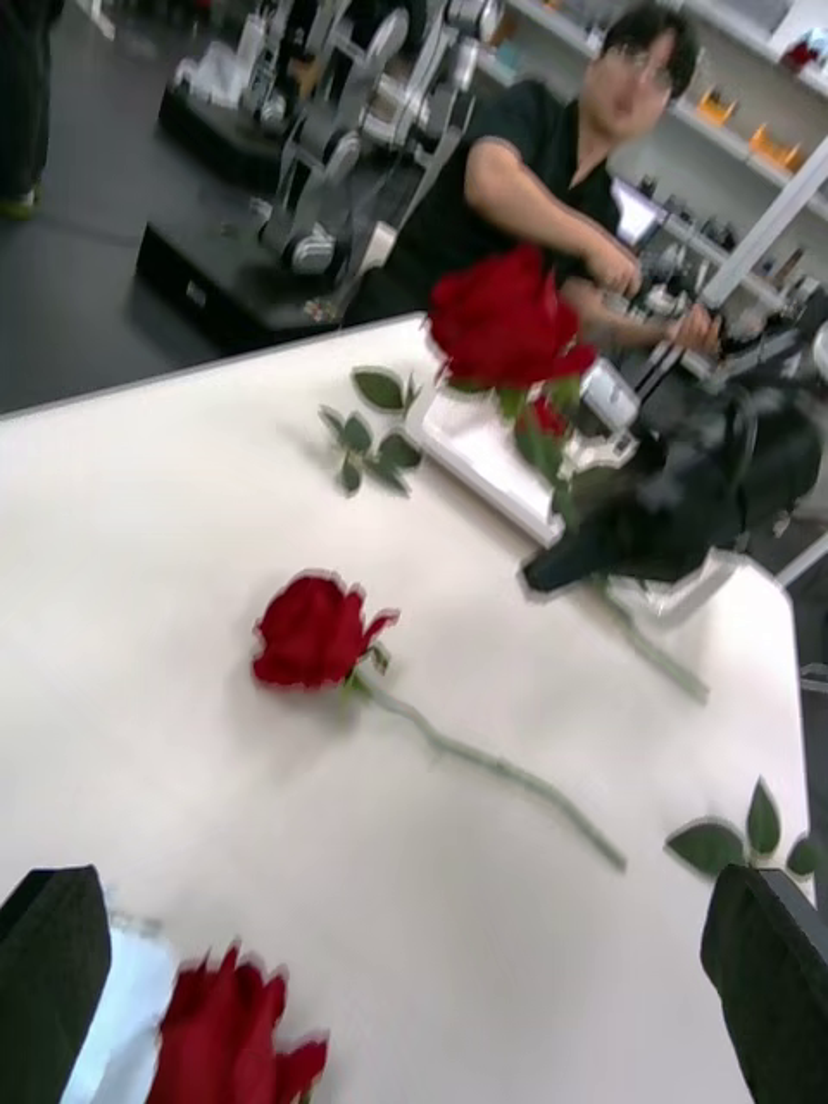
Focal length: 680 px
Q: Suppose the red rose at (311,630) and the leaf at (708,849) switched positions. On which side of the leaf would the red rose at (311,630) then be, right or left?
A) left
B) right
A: B
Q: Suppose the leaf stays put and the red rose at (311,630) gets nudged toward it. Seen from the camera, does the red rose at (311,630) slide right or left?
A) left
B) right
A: B
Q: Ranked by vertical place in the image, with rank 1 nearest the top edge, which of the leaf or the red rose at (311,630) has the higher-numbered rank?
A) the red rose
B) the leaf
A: B
